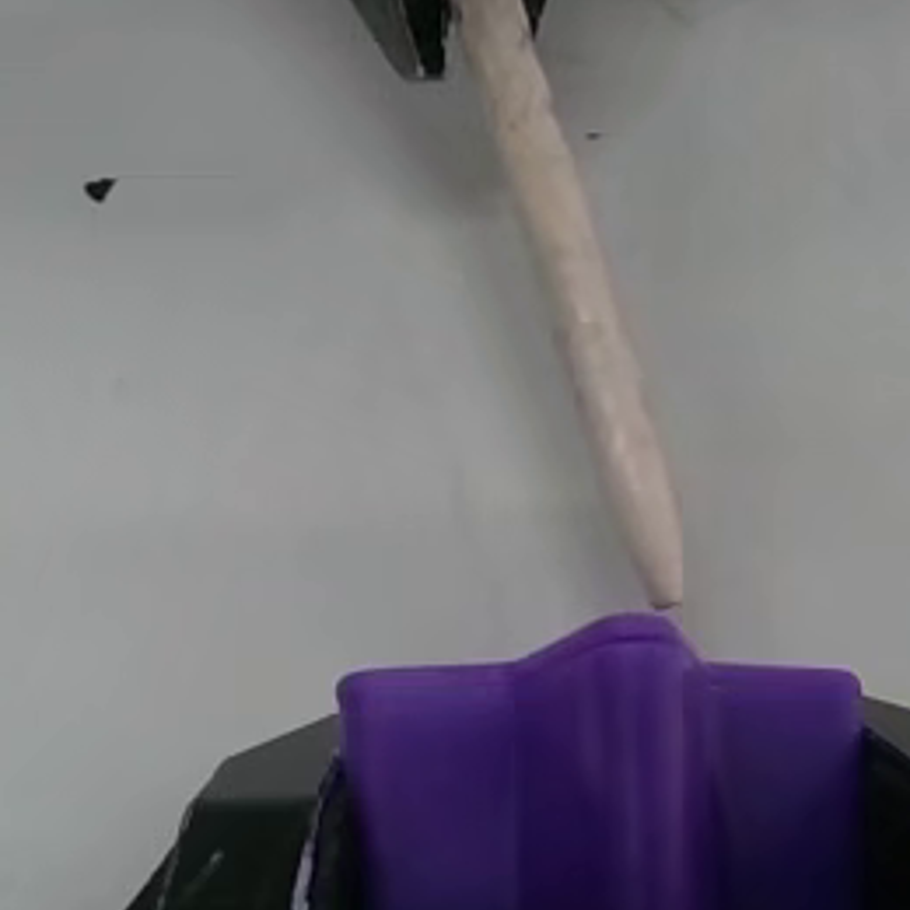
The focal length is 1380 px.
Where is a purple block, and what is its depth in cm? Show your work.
Pixel: (610, 824)
Edge pixels: (366, 902), (859, 881)
Apparent span = sqrt((859 - 366)**2 + (902 - 881)**2) = 493 px
Actual span ~ 2.9 cm
Depth = focal length * actual span / apparent span = 1380 * 2.9 / 493 = 8.1 cm
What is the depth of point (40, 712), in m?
0.102
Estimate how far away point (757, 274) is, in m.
0.115
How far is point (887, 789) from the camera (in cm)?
7.9
